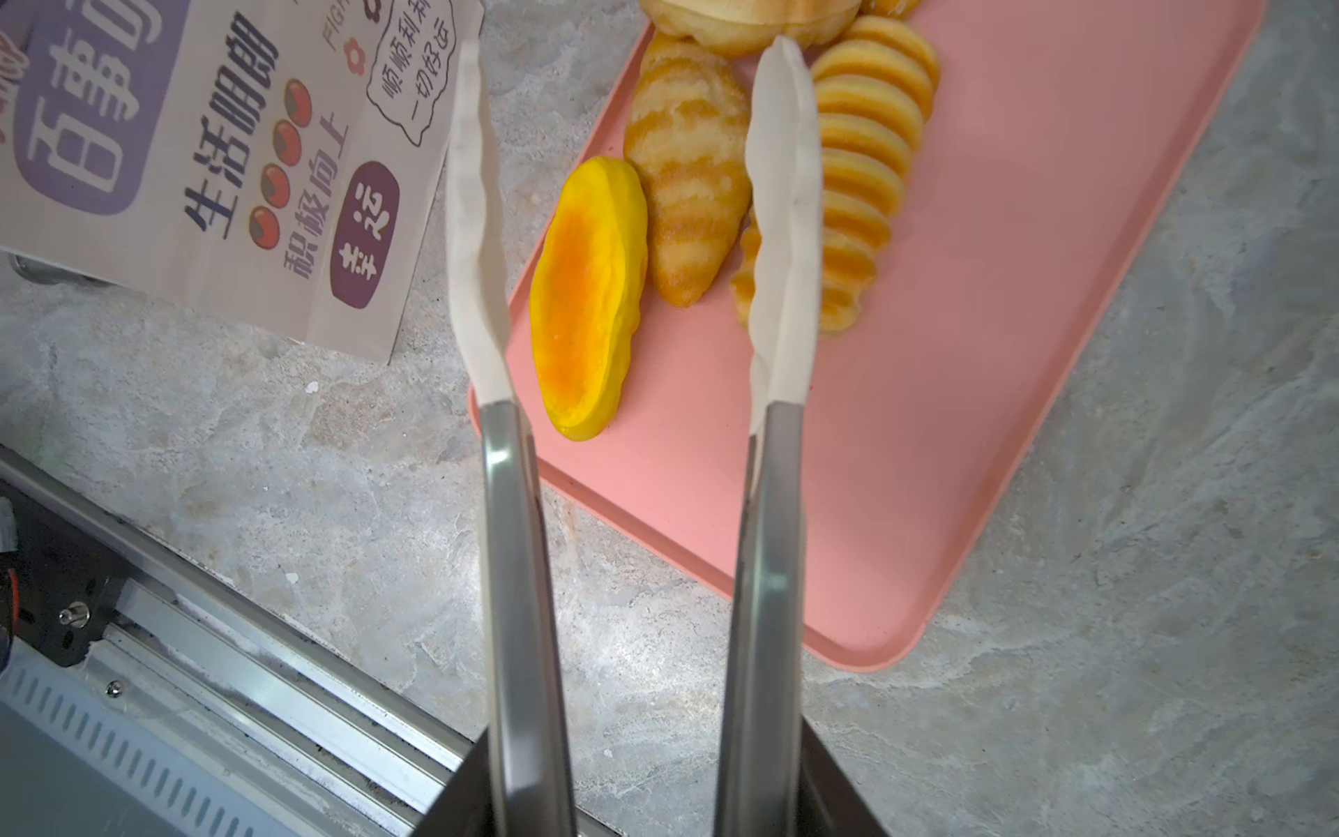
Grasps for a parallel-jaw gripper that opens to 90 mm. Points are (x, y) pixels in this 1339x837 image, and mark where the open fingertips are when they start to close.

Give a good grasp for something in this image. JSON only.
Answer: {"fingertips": [[517, 297], [663, 326]]}

